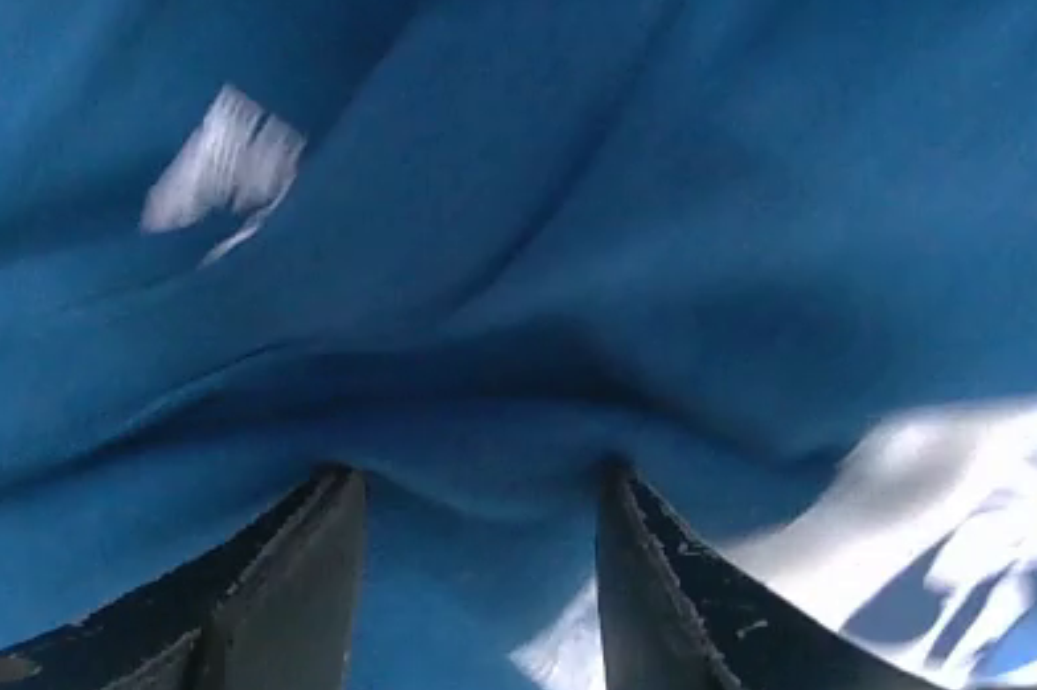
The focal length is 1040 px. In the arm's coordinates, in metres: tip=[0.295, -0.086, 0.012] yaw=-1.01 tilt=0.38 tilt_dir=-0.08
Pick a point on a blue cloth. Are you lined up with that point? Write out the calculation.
Blue cloth: at (765, 83)
Going straight down, the gripper lands at: (473, 475)
Gap right in the image ≈ 0.037 m
Gap up in the image ≈ 0.056 m
Image right, in the arm's axes = (cos(yaw), sin(yaw)) = (cos(-1.01), sin(-1.01)) = (0.532, -0.847)
Image up, in the arm's axes = (-sin(yaw), cos(yaw)) = (0.847, 0.532)
Move = gap right × image right + gap up × image up = 0.037 × (0.532, -0.847) + 0.056 × (0.847, 0.532) = (0.067, -0.002) m
New position = tip + move = (0.295, -0.086) + (0.067, -0.002) = (0.362, -0.088) m
Length of the move = √(0.067² + (-0.002)²) = 0.067 m
Lined up (within 0.02 m)? 0.067 ≥ 0.02, so no
